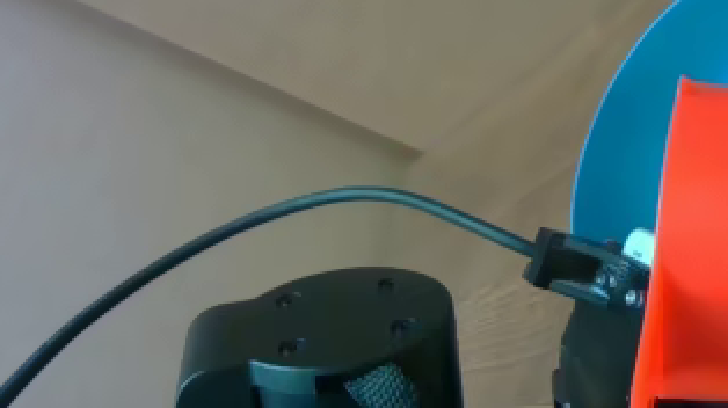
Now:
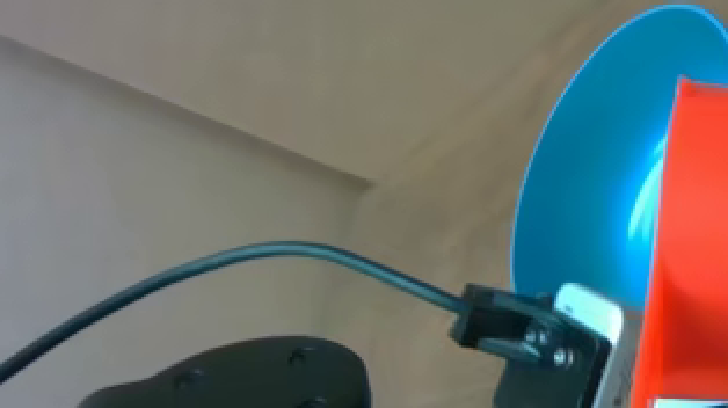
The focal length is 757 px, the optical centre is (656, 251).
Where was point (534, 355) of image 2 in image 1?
[603, 298]
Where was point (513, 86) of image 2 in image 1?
[565, 58]
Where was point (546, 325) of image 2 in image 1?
[615, 269]
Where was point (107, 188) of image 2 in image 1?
[171, 151]
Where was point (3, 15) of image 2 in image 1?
out of view
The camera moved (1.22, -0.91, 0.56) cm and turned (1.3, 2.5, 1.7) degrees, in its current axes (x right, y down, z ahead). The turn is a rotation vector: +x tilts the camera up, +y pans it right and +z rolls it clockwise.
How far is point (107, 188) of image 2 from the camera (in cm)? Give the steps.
Same point in image 1: (171, 151)
Lens distortion: small
Corrected for the turn = (171, 151) rotated by (-1.3, -2.5, -1.7) degrees = (122, 181)
Shift in x = 122 - 107 = 15 px
Pixels from centre = 122 - 656 = -534 px
Depth = (focal length * move right - pixels from centre * move ahead) / shift = (757 * 1.22 - (-534) * 0.56) / 15 = (923.54 - (-299.04)) / 15 = 1222.58 / 15 = 81.5 cm
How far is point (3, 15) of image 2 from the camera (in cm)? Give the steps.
Same point in image 1: out of view, so can't triangulate
Depth by eye ~ 70.8 cm
